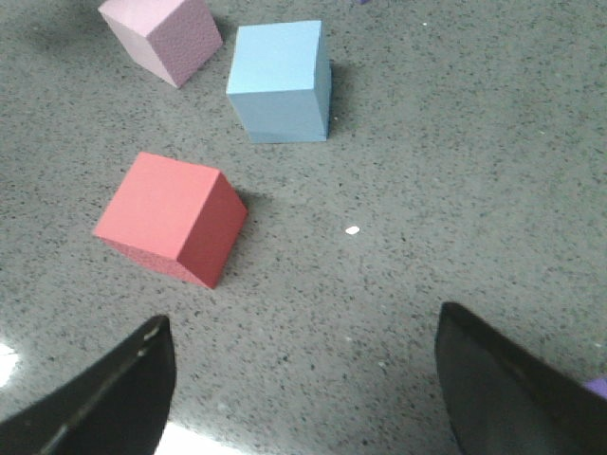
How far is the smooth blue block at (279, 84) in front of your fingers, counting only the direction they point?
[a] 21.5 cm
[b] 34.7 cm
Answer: [a]
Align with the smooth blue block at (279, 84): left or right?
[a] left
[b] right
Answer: [a]
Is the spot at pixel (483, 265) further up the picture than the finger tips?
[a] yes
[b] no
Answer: [a]
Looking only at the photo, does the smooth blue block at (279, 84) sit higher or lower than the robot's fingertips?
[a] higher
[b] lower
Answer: [a]
